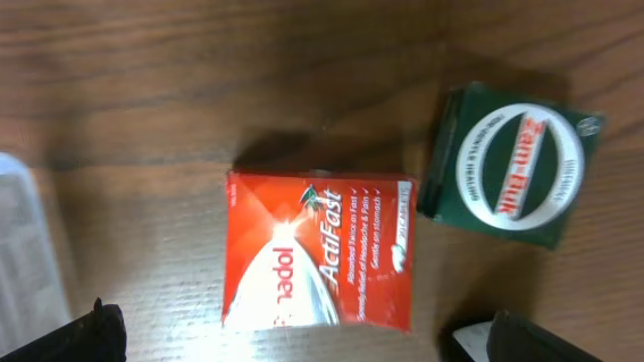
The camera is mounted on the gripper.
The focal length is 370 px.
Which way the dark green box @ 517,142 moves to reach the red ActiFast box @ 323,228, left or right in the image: left.
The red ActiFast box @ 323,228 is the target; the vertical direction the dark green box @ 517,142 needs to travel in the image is down.
